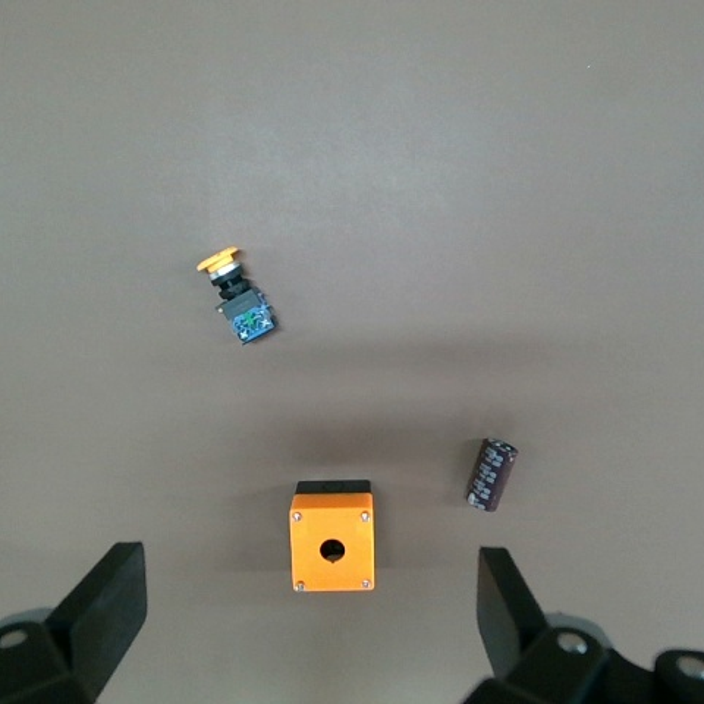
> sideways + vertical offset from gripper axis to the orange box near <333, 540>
Move the gripper 4 millimeters left and 143 millimeters down.
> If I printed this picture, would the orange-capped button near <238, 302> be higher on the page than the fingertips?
Yes.
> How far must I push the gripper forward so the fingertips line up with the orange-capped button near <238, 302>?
I'd say 334 millimeters.
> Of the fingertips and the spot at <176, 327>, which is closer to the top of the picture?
The spot at <176, 327> is nearer the top of the picture than the fingertips.
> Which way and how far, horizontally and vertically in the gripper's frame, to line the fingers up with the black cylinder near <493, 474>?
Move 141 millimeters right and 90 millimeters down.
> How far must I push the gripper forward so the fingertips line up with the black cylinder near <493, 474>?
I'd say 342 millimeters.
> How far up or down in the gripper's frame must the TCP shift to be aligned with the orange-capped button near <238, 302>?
It's 66 millimeters up.
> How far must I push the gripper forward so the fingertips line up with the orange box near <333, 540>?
I'd say 324 millimeters.
